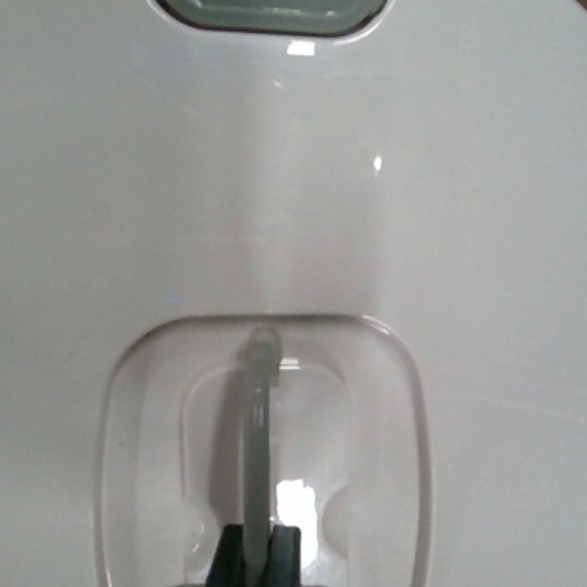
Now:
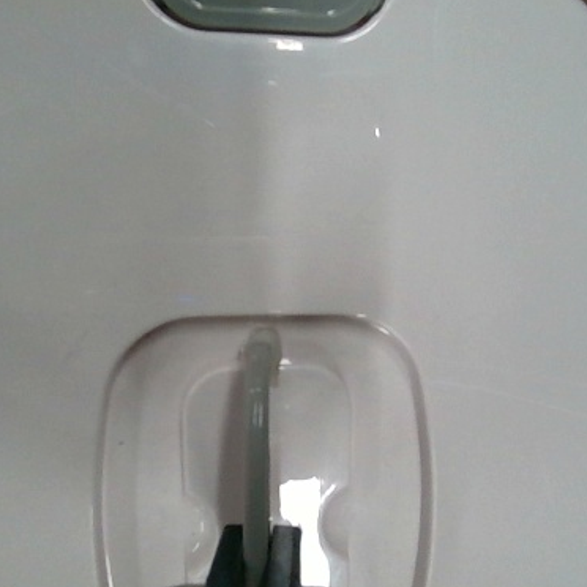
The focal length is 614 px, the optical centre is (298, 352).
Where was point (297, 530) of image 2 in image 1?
moved
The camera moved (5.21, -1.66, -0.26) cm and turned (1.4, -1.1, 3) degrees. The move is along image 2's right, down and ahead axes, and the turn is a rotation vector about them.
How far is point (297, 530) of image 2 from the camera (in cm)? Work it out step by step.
In image 1: it moved, so can't triangulate
Depth by eye ~ 15.9 cm
